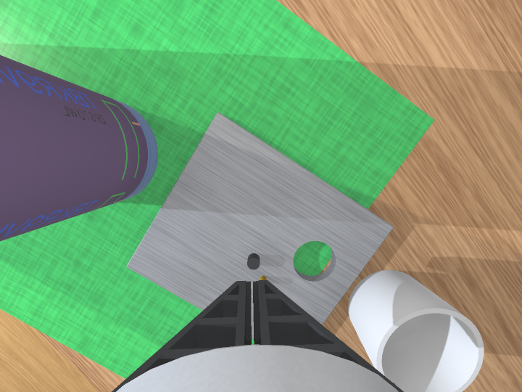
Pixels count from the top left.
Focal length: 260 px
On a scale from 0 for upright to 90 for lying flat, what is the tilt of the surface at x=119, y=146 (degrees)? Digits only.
0
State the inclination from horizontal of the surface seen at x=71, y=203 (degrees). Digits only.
90
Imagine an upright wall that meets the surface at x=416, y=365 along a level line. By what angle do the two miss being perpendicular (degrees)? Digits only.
89
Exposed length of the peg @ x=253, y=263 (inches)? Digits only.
0.3
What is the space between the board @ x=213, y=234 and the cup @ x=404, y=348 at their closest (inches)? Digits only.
0.3
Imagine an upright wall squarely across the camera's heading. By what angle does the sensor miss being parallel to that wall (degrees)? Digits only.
81
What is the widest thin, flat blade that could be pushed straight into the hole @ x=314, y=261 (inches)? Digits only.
1.1
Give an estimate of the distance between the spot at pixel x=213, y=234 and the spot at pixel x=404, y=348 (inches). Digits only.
5.7
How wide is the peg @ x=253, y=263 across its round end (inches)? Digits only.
0.3
